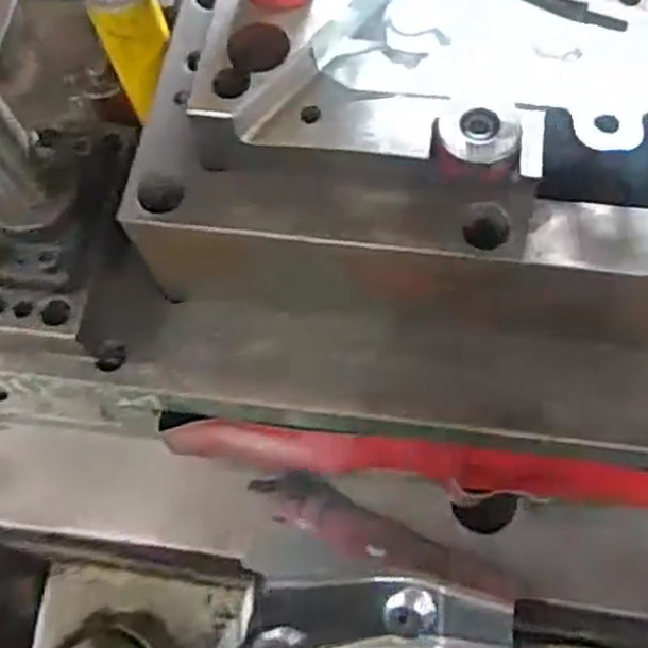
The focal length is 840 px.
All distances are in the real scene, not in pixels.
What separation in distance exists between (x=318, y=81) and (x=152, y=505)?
16.89 inches

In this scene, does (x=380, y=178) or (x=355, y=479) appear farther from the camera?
(x=355, y=479)

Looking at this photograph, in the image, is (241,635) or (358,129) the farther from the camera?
(241,635)

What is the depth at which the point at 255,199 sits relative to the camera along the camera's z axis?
47.6cm

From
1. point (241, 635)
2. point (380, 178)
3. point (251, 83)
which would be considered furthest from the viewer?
point (241, 635)

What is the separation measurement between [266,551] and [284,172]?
10.16 inches

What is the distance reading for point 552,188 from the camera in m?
0.452

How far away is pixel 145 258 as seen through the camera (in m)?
0.553

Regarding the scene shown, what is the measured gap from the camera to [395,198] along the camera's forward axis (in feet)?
1.556

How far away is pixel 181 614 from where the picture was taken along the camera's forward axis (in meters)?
0.634

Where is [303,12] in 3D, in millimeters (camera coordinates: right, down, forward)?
(-11, -171, 451)

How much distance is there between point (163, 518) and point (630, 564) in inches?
15.01

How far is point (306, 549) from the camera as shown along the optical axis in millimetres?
587

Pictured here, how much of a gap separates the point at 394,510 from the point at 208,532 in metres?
0.196

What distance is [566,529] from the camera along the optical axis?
0.607 meters

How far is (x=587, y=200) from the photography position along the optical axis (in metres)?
0.447

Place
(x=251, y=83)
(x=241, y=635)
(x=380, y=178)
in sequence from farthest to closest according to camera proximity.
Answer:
(x=241, y=635), (x=380, y=178), (x=251, y=83)

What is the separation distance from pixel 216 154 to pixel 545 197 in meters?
0.189

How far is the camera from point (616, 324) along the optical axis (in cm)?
51.6

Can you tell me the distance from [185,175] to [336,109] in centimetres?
9.5

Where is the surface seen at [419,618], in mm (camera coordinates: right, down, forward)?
(66, 198, 582)

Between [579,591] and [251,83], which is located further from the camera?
[579,591]

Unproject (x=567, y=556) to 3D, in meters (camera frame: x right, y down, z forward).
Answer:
(0.175, 0.165, 0.603)
